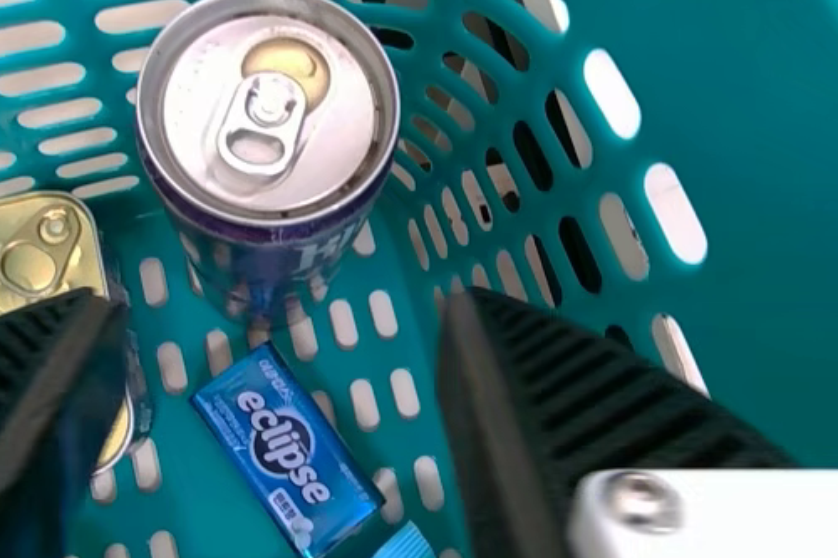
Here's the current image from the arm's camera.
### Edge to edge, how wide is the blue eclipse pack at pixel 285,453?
approximately 0.037 m

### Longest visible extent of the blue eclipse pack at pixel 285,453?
approximately 0.075 m

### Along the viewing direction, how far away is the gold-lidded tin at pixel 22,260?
approximately 0.225 m

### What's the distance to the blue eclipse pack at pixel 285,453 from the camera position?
approximately 0.243 m

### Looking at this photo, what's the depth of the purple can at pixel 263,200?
approximately 0.134 m

